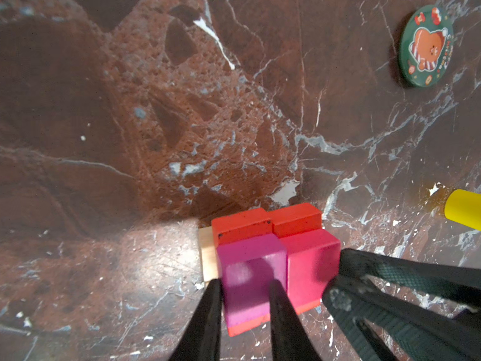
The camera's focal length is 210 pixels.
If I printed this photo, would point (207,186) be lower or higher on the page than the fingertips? Point (207,186) is higher in the photo.
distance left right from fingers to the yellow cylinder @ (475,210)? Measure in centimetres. My estimate is 20 cm to the right.
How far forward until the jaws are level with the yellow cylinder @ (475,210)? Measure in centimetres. Looks like 9 cm.
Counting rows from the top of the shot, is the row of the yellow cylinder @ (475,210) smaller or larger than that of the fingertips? The row number is smaller for the yellow cylinder @ (475,210).
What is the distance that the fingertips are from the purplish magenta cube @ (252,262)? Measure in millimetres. My estimate: 16 mm.
